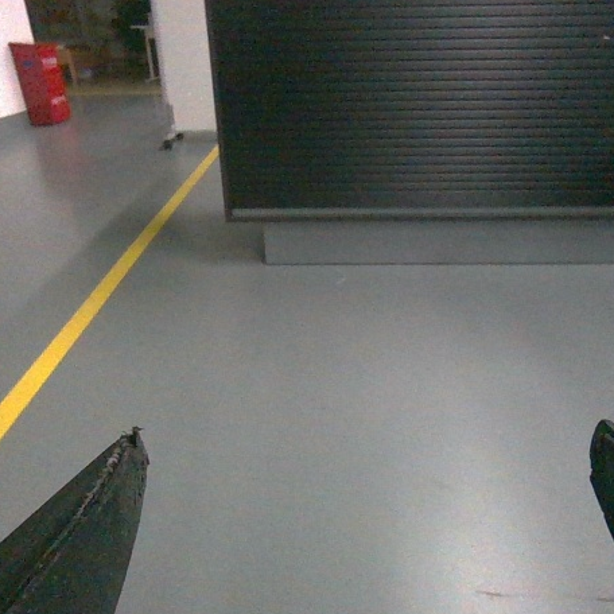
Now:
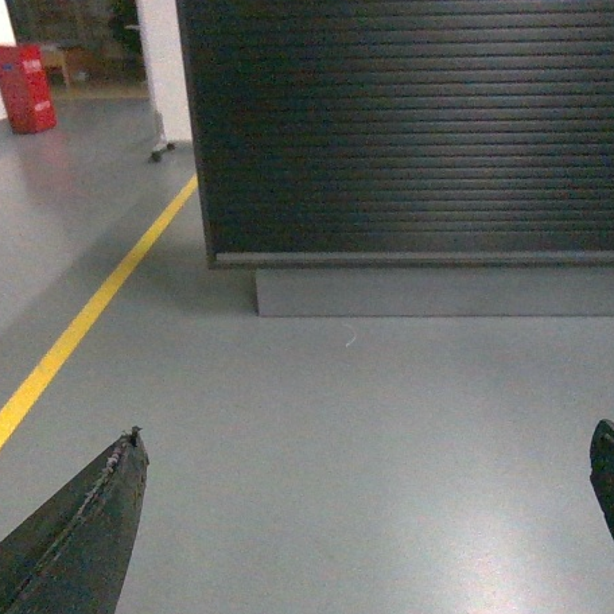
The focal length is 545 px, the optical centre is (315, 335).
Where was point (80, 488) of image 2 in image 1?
on the gripper
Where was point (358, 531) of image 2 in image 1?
[356, 429]
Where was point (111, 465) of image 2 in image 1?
on the gripper
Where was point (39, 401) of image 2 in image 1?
[82, 338]
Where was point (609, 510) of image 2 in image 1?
on the gripper
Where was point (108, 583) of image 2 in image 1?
on the gripper
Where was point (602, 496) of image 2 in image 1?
on the gripper
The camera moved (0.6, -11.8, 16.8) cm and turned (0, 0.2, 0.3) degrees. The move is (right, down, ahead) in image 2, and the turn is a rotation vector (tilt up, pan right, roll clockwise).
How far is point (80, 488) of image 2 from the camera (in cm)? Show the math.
In image 1: it moves with the camera, so can't triangulate
Estimated depth ≈ 8.3 cm
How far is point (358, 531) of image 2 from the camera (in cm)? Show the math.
In image 1: (356, 429)
Lens distortion: small
Corrected for the turn = (356, 429) rotated by (0, -0.2, -0.3) degrees = (355, 429)
Shift in y = 429 - 531 = -102 px
Pixels from centre = 429 - 335 = 94 px
Depth = (focal length * move down - pixels from centre * move ahead) / shift = (545 * (-11.8) - 94 * 16.8) / (-102) = (-6431 - 1579.2) / (-102) = -8010.2 / (-102) = 78.5 cm
